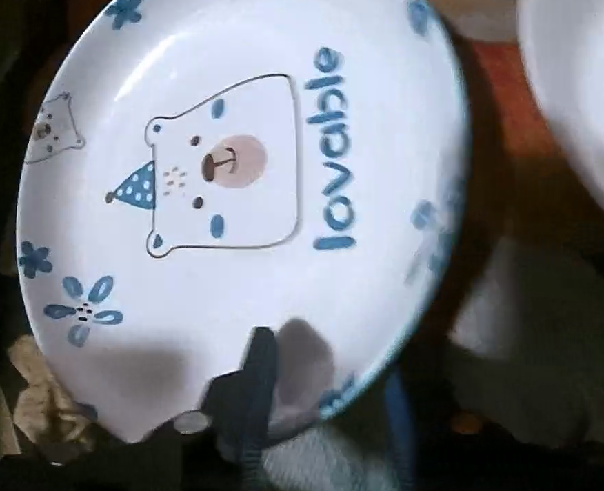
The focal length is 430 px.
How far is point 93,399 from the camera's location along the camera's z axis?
132 millimetres

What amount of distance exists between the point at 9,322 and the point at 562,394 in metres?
0.30

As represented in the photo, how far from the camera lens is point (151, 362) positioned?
0.15m

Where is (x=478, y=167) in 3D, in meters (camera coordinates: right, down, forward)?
(0.054, -0.024, 0.122)

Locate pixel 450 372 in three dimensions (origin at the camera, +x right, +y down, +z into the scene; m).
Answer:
(0.045, 0.038, 0.118)

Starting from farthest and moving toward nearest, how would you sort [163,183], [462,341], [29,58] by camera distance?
[29,58], [163,183], [462,341]

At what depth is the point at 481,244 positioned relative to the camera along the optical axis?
119 millimetres

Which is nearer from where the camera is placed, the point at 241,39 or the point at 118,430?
the point at 118,430

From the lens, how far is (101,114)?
0.573ft

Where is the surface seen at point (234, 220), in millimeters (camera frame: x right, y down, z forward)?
(-24, -9, 148)

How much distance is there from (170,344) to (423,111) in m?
0.12

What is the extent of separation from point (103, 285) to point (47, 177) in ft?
0.19

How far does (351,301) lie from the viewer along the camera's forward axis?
12.0 centimetres

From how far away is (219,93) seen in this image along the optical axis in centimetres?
15.7

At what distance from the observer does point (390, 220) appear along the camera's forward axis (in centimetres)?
11.8

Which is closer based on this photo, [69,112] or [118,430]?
[118,430]

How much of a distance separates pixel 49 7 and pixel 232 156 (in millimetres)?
269

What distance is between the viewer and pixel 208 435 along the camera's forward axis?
75 mm

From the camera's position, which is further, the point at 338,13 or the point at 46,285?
the point at 46,285

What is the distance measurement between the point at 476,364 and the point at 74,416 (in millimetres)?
196

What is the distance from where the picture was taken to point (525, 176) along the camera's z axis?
0.12m

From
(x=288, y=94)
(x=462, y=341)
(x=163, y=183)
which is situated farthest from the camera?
(x=163, y=183)

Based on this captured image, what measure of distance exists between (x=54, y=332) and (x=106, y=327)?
0.077 ft
